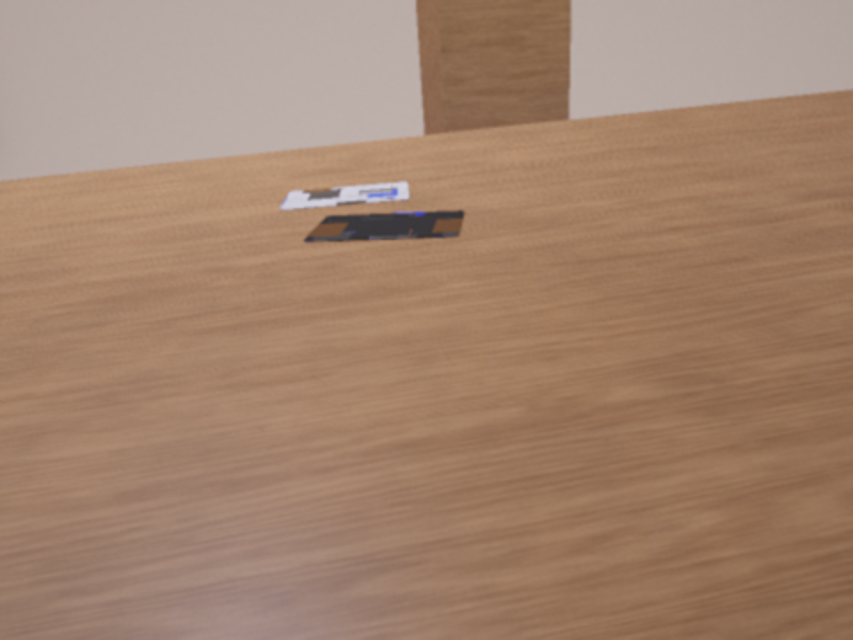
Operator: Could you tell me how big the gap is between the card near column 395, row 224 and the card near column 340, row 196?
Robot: 2.7 centimeters
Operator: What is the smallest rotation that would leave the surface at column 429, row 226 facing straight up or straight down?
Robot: 0 deg
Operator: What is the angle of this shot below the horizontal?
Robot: 24 deg
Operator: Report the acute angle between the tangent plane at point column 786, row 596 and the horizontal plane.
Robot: 0 deg
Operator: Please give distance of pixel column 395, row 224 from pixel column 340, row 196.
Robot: 9.4 centimeters
